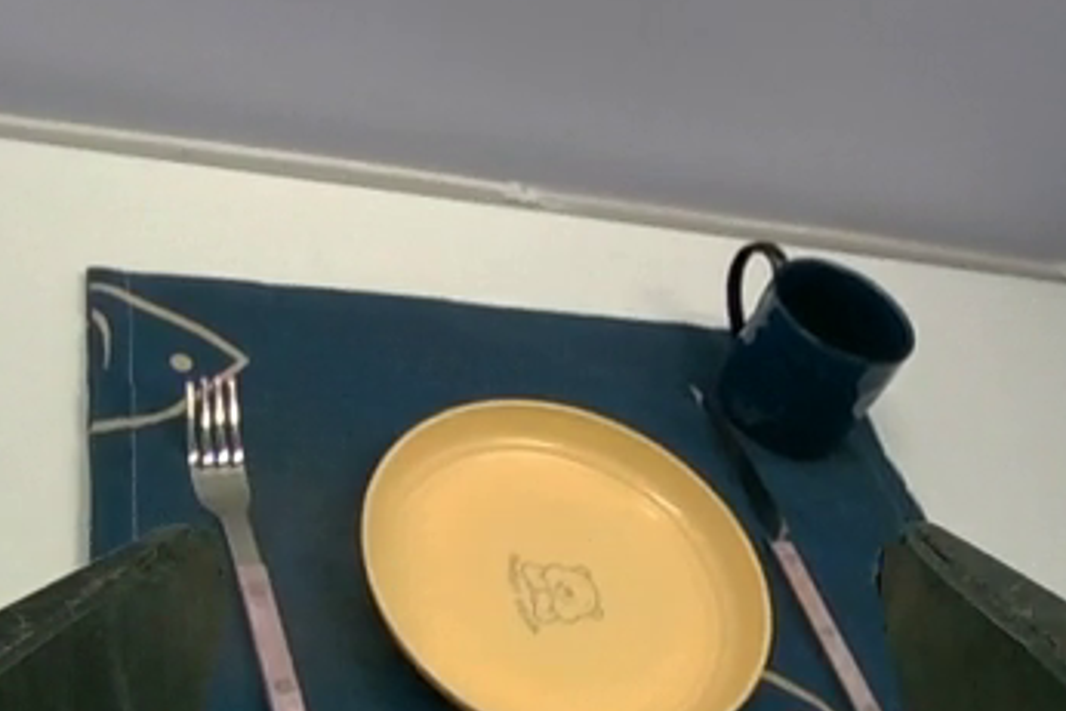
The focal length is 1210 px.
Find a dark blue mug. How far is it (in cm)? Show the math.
Location: (824, 340)
Edges: (734, 420), (848, 271)
Size in the image = sqrt((848 - 734)^2 + (420 - 271)^2) = 188 px
True size: about 11.0 cm
Distance from the camera = focal length * true size / size in the image = 1210 * 11.0 / 188 = 70.8 cm
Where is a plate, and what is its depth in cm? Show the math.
Location: (571, 586)
Edges: (367, 500), (764, 658)
Size in the image = sqrt((764 - 367)^2 + (658 - 500)^2) = 427 px
True size: about 19.7 cm
Distance from the camera = focal length * true size / size in the image = 1210 * 19.7 / 427 = 55.8 cm
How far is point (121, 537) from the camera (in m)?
0.500
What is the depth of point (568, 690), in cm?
52.8
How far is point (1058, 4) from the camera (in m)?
0.823
